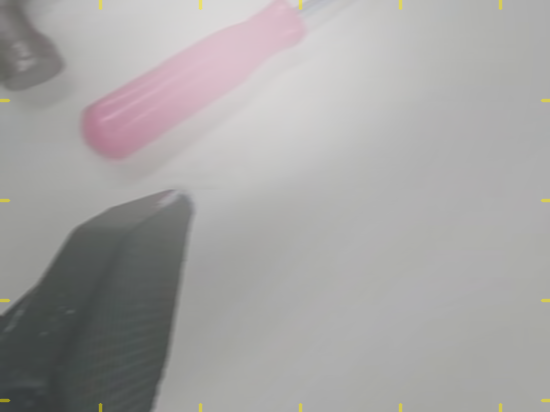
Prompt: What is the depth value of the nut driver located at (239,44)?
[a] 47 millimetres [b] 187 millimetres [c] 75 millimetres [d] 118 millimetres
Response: [b] 187 millimetres

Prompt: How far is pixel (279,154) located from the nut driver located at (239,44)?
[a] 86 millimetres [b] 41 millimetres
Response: [b] 41 millimetres

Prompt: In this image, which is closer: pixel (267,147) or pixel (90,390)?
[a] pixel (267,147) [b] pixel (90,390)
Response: [b] pixel (90,390)

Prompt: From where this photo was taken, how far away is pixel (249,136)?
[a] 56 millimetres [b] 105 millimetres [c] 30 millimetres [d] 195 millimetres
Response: [d] 195 millimetres

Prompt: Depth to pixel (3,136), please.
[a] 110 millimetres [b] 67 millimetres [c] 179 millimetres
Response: [c] 179 millimetres

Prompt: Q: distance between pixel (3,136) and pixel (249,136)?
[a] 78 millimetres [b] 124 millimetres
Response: [a] 78 millimetres

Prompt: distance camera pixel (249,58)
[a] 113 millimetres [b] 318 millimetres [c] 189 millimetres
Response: [c] 189 millimetres

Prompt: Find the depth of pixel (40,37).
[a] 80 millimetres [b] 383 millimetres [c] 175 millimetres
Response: [c] 175 millimetres

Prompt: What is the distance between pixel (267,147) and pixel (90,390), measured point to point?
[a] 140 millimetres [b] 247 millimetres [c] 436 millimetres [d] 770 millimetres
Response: [a] 140 millimetres

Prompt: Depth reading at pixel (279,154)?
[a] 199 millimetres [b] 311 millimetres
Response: [a] 199 millimetres

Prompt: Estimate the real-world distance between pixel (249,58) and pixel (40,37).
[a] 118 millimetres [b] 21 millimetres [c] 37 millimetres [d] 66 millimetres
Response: [d] 66 millimetres

